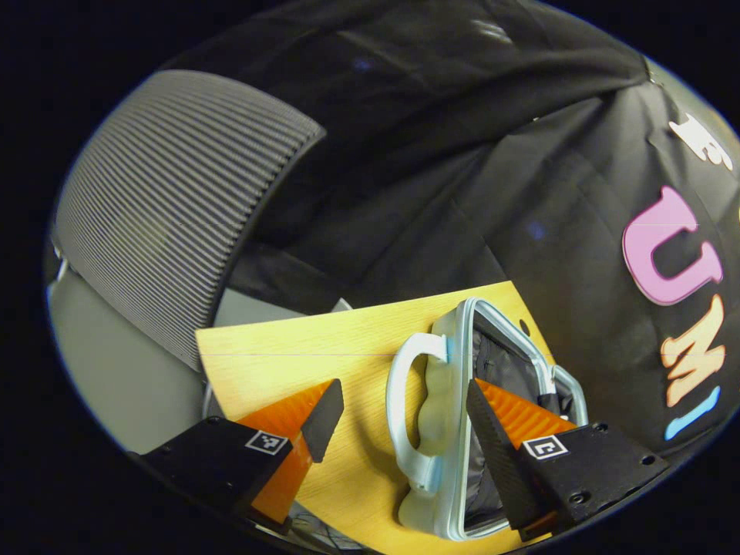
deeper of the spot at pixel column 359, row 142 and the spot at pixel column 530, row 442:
the spot at pixel column 359, row 142
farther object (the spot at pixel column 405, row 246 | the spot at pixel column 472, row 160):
the spot at pixel column 405, row 246
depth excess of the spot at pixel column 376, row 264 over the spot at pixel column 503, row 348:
58.7 centimeters
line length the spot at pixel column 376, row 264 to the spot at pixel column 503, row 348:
62.8 centimeters
